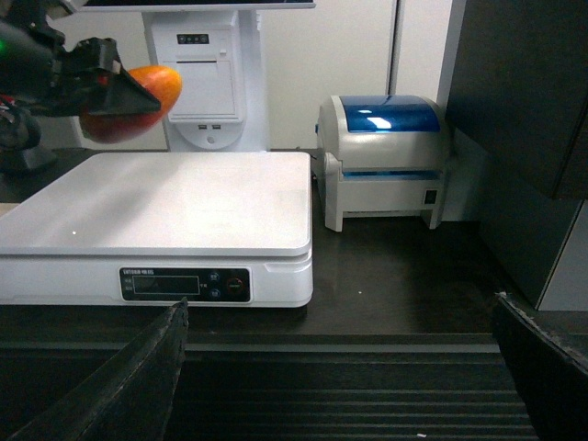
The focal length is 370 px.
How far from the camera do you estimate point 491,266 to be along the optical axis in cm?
48.1

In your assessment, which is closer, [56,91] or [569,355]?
[569,355]

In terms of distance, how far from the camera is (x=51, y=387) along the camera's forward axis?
0.41 metres

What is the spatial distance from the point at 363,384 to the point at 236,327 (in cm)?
15.7

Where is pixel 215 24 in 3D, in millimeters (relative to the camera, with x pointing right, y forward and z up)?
(-127, 547, 301)

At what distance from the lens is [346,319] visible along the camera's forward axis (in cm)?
40.2

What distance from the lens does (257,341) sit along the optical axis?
385 millimetres

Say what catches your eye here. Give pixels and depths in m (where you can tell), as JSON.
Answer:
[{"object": "scale", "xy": [164, 207]}, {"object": "mango", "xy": [159, 84], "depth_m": 0.354}]

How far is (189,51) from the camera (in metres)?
0.56

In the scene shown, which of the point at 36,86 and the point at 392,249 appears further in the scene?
the point at 392,249

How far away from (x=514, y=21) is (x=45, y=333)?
54.4cm

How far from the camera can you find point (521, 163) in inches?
13.21

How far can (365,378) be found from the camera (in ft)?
1.35

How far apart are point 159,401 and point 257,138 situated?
2.055ft

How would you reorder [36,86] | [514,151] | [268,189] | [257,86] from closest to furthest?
[36,86] < [514,151] < [268,189] < [257,86]

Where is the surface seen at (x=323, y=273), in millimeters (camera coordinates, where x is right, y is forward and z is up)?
(29, 473, -57)

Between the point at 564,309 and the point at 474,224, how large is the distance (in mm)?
194

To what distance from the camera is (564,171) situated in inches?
10.98
